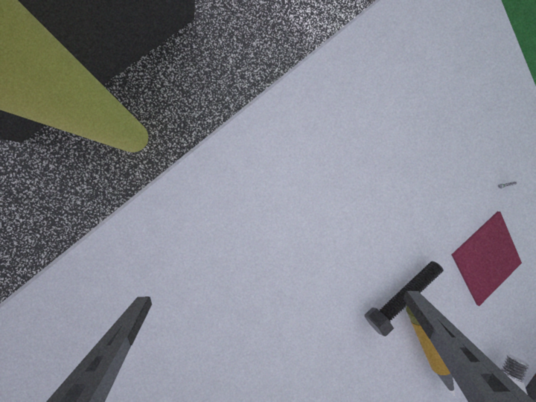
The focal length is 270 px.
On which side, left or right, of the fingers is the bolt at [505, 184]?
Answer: right
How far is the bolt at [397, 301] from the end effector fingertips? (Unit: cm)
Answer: Estimated at 15.3 centimetres.
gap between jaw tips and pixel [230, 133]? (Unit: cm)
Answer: My estimate: 11.1 centimetres.
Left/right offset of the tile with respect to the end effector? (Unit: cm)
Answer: 20.6 centimetres to the right, roughly.
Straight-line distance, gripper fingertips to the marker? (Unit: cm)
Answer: Roughly 20.6 centimetres.
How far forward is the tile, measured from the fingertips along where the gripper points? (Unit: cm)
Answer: Around 12.2 centimetres forward.
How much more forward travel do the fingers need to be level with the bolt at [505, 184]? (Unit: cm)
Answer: 14.6 centimetres from the fingertips.
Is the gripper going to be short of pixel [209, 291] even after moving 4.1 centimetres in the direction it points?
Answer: Yes.
